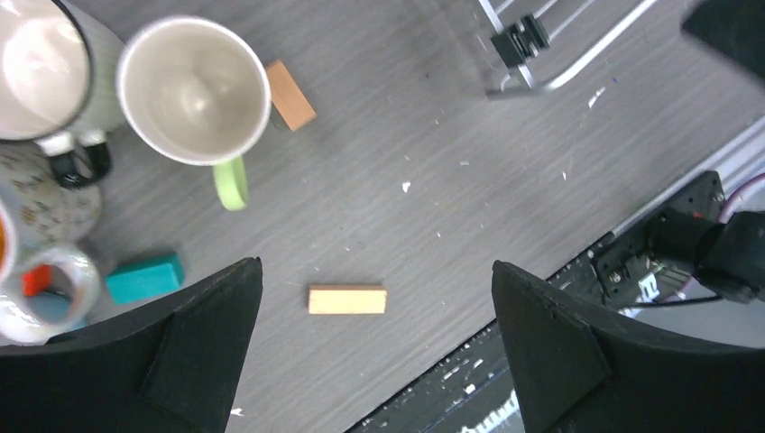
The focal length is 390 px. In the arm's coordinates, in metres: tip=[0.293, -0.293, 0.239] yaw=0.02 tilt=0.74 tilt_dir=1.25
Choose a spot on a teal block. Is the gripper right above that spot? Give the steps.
Teal block: pixel (142, 280)
Where the gripper would land: (309, 196)
Offset right in the image ~ -0.137 m
Offset up in the image ~ -0.058 m
Image right, in the arm's axes = (cos(yaw), sin(yaw)) = (cos(0.02), sin(0.02)) = (1.000, 0.020)
Image up, in the arm's axes = (-sin(yaw), cos(yaw)) = (-0.020, 1.000)
Move = offset right * image right + offset up * image up = -0.137 * (1.000, 0.020) + (-0.058) * (-0.020, 1.000) = (-0.136, -0.061) m
Goal = tip + move = (0.293, -0.293) + (-0.136, -0.061) = (0.157, -0.354) m
Distance to move = sqrt((-0.136)**2 + (-0.061)**2) = 0.149 m
Lined up (within 0.02 m)? 0.149 >= 0.02, so no
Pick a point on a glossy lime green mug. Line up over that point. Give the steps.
Glossy lime green mug: pixel (192, 80)
Where the gripper would land: (309, 196)
Offset right in the image ~ -0.090 m
Offset up in the image ~ 0.097 m
Image right, in the arm's axes = (cos(yaw), sin(yaw)) = (cos(0.02), sin(0.02)) = (1.000, 0.020)
Image up, in the arm's axes = (-sin(yaw), cos(yaw)) = (-0.020, 1.000)
Move = offset right * image right + offset up * image up = -0.090 * (1.000, 0.020) + 0.097 * (-0.020, 1.000) = (-0.092, 0.095) m
Goal = tip + move = (0.293, -0.293) + (-0.092, 0.095) = (0.201, -0.198) m
Distance to move = sqrt((-0.092)**2 + 0.095**2) = 0.132 m
Lined up before moving (within 0.02 m)? 0.132 >= 0.02, so no
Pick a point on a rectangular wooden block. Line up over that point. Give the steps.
Rectangular wooden block: pixel (290, 103)
Where the gripper would land: (309, 196)
Offset right in the image ~ -0.015 m
Offset up in the image ~ 0.079 m
Image right, in the arm's axes = (cos(yaw), sin(yaw)) = (cos(0.02), sin(0.02)) = (1.000, 0.020)
Image up, in the arm's axes = (-sin(yaw), cos(yaw)) = (-0.020, 1.000)
Move = offset right * image right + offset up * image up = -0.015 * (1.000, 0.020) + 0.079 * (-0.020, 1.000) = (-0.017, 0.079) m
Goal = tip + move = (0.293, -0.293) + (-0.017, 0.079) = (0.276, -0.214) m
Distance to move = sqrt((-0.017)**2 + 0.079**2) = 0.081 m
Lined up before moving (within 0.02 m)? 0.081 >= 0.02, so no
